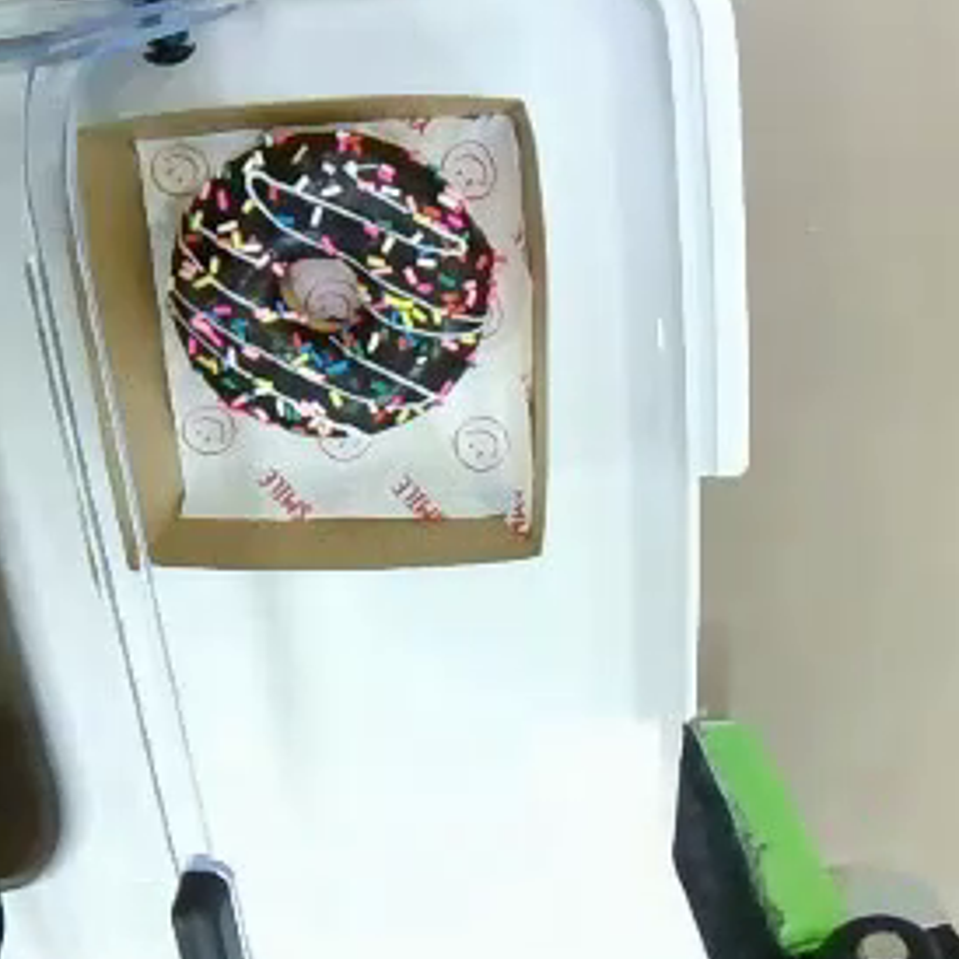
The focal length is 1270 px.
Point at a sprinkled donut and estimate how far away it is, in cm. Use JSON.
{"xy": [337, 267], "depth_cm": 36.0}
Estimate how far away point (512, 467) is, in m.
0.403
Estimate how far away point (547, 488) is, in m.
0.408
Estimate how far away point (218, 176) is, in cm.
35.5
